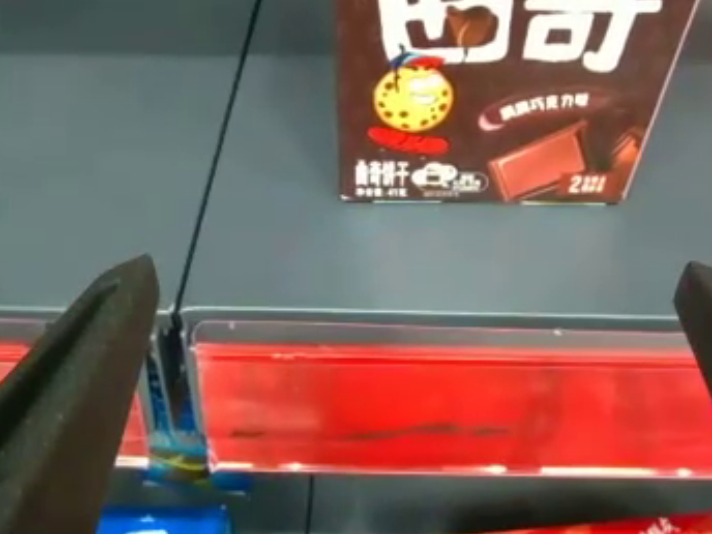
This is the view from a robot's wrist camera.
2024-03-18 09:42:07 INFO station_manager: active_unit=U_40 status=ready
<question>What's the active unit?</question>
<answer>U_40</answer>
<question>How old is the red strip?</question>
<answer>I can't tell its age from the photo.</answer>
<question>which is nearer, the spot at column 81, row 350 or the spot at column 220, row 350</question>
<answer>spot at column 81, row 350</answer>
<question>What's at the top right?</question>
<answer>A brown box of chocolate cookies</answer>
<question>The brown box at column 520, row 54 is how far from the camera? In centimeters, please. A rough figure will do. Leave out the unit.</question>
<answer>18</answer>
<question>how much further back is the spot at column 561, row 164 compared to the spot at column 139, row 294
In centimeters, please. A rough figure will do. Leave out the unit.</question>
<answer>10</answer>
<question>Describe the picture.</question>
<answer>A brown cookie box with Chinese writing sits on a grey shelf with a red front strip, between two dark gripper fingers, with blue and red items partly visible below.</answer>
